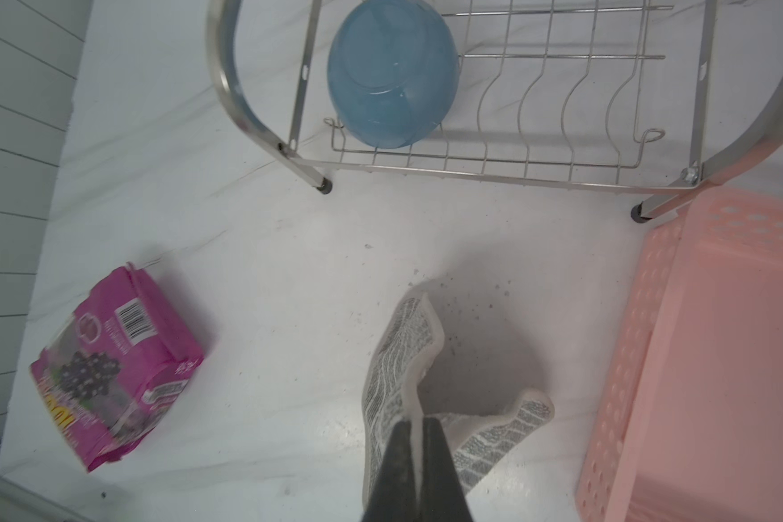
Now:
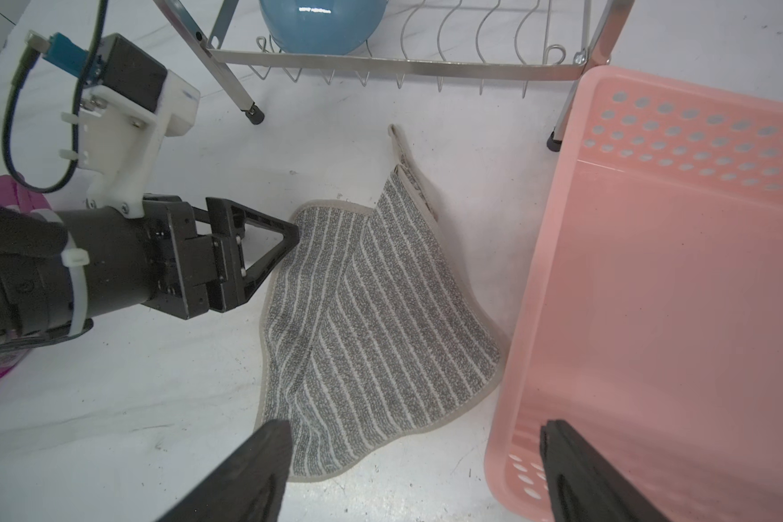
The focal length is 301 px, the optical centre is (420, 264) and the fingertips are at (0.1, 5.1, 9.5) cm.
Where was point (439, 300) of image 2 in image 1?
[522, 380]
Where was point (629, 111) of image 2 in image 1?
[747, 220]
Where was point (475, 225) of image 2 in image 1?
[554, 304]
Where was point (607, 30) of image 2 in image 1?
[742, 163]
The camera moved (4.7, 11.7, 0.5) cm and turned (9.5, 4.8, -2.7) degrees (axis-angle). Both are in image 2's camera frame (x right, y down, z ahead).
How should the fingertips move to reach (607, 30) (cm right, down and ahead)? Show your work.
Same point in image 1: (742, 163)
Lens distortion: small
Corrected for the turn = (742, 163) rotated by (-9.5, -4.8, 2.7) degrees = (685, 234)
Parallax in y = 234 - 30 = 204 px
Pixels from centre = 234 - 264 = -30 px
Depth = (focal length * move down - pixels from centre * move ahead) / parallax = (301 * 11.7 - (-30) * 0.5) / 204 = (3521.7 - (-15)) / 204 = 3536.7 / 204 = 17.3 cm
Right of the camera: about 10.8 cm
Down from the camera: about -12.6 cm
Offset = (right, down, depth) - fingertips = (10.8, -12.6, 17.3) - (0.1, 5.1, 9.5) = (10.7, -17.7, 7.8) cm
Between the fingers? no
